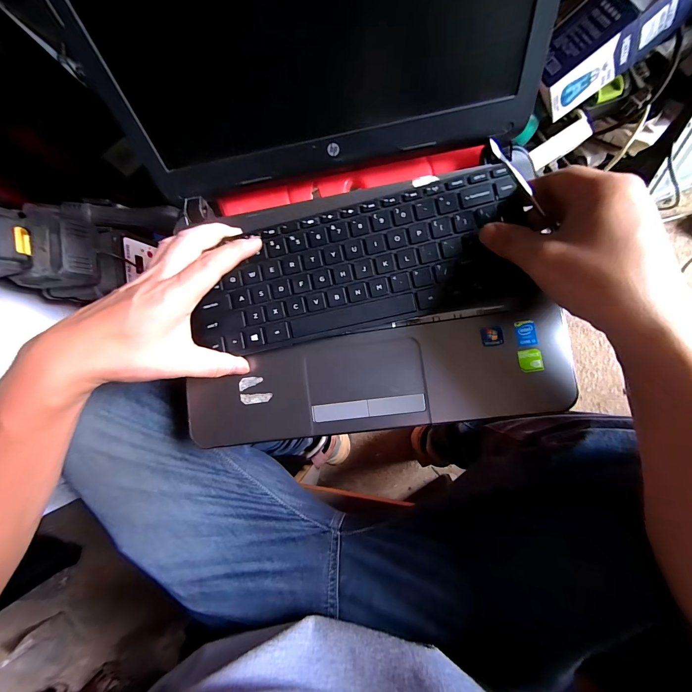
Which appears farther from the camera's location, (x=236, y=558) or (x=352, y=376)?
(x=236, y=558)

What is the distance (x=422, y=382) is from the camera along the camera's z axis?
25.8 cm

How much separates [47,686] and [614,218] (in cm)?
128.4

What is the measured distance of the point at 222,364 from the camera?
0.824ft

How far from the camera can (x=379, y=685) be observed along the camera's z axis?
22.1cm

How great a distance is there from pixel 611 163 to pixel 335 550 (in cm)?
76.1

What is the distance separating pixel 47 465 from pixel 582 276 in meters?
0.39

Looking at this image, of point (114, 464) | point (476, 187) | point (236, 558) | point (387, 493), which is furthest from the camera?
point (387, 493)

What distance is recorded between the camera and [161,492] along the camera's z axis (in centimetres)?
30.4

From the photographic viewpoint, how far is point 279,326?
25.8cm

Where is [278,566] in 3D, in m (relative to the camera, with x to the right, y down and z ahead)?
(-0.074, 0.242, 0.323)

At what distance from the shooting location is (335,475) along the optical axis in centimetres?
71.7

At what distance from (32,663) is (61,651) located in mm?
49

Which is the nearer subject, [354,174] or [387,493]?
[354,174]

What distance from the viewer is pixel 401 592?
0.997 feet

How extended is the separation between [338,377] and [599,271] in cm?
19.5

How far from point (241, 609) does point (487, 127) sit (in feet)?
1.68

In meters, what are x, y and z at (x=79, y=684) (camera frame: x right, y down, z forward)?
(-0.613, 0.779, 0.677)

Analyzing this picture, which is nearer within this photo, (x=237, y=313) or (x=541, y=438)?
(x=237, y=313)

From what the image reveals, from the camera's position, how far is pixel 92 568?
2.471 feet

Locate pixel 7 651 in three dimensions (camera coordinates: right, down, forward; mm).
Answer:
(-797, 720, 694)

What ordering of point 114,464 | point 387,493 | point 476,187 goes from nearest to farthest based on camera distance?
1. point 476,187
2. point 114,464
3. point 387,493

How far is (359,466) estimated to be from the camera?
71.9 centimetres
